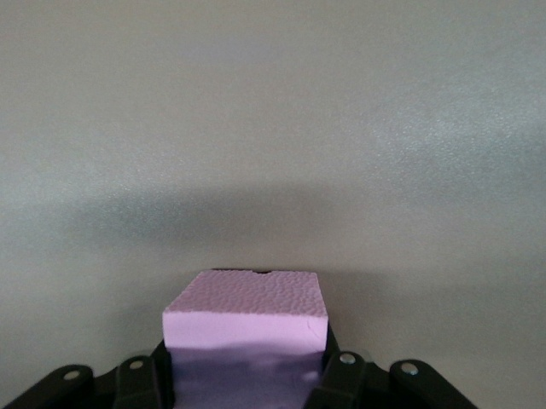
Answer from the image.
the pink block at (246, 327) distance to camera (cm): 11.7
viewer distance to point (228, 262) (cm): 17.4
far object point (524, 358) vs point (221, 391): point (524, 358)
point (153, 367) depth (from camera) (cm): 11.0
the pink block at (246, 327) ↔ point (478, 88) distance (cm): 14.8
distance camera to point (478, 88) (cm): 15.2
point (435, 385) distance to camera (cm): 9.7
